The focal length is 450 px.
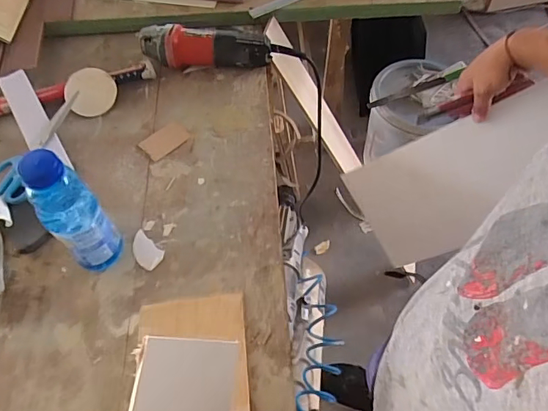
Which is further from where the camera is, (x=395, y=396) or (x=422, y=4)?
(x=422, y=4)

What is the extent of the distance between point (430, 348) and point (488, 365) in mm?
60

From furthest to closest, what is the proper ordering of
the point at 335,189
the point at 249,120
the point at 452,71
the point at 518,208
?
the point at 335,189 → the point at 452,71 → the point at 249,120 → the point at 518,208

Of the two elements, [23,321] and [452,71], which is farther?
[452,71]

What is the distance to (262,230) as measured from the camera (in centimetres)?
63.9

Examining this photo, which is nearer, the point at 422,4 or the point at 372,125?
the point at 422,4

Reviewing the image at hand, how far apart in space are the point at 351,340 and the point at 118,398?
933 millimetres

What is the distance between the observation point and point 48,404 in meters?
0.547

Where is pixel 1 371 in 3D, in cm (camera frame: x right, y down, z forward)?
(-32.5, 19.3, 56.3)

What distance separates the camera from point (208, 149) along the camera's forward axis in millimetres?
720

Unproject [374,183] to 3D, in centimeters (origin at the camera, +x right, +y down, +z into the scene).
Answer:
(16.6, -4.0, 74.5)

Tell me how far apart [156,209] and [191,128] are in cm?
15.9

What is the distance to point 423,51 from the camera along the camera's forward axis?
1.742 m

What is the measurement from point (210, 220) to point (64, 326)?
22.7 cm

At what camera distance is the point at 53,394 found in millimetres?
552

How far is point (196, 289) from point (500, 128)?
0.495m

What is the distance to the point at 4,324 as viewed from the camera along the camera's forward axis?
1.930ft

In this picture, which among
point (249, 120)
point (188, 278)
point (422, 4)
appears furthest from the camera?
point (422, 4)

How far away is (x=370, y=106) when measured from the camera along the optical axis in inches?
53.64

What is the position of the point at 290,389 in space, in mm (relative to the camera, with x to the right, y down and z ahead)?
(18, 203, 544)

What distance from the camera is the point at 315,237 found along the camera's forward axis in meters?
1.523

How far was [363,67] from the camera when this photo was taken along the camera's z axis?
1701mm

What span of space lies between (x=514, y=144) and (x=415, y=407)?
47.5cm
